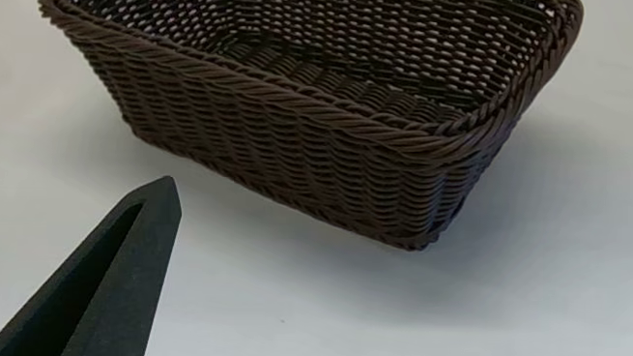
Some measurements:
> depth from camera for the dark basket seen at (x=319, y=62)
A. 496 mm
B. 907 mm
A
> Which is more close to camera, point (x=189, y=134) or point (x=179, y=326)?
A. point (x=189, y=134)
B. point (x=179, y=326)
B
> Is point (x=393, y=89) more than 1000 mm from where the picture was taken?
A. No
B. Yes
A
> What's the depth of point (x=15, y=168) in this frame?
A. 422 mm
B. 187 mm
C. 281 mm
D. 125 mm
A
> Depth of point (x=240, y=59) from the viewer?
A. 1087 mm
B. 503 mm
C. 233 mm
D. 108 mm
B
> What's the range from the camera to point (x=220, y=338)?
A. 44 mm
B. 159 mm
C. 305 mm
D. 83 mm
C
